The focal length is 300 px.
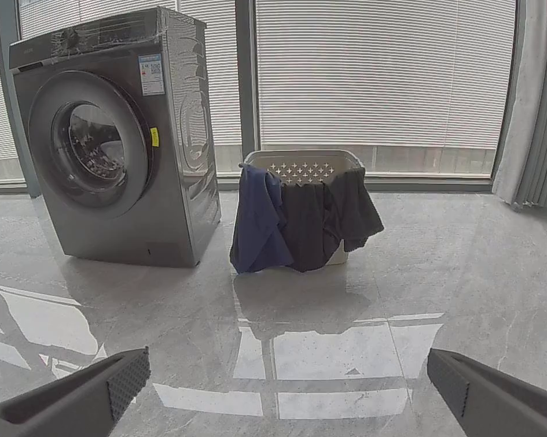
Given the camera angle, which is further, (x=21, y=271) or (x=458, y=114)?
(x=458, y=114)

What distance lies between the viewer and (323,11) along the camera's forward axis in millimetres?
1261

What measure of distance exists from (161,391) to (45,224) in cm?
125.2

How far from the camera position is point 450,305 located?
83.6 cm

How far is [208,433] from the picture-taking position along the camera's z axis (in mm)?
554

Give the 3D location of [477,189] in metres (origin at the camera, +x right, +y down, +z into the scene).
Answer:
(1.206, -0.157, 1.560)

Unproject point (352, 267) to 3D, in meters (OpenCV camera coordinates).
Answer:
(0.276, 0.174, 1.036)

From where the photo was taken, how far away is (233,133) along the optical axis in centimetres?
157.1

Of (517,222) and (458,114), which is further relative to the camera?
(458,114)

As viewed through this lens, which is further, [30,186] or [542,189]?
[30,186]

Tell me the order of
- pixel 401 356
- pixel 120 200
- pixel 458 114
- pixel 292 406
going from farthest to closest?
pixel 458 114 > pixel 120 200 > pixel 401 356 > pixel 292 406

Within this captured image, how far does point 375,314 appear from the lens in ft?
2.74

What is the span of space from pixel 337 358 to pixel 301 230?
37.9 centimetres

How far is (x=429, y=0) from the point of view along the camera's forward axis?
1.18 metres

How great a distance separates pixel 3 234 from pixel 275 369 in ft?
5.14

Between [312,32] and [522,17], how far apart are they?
1167 millimetres

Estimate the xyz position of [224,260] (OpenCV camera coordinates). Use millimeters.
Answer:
(-178, 157, 1100)

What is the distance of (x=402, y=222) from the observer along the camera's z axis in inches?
51.10

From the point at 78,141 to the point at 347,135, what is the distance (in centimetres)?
127.0

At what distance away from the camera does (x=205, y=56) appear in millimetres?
1020

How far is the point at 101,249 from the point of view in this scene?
104.7 centimetres

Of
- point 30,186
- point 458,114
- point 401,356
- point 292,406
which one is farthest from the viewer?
point 30,186

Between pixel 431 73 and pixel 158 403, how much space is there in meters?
1.78
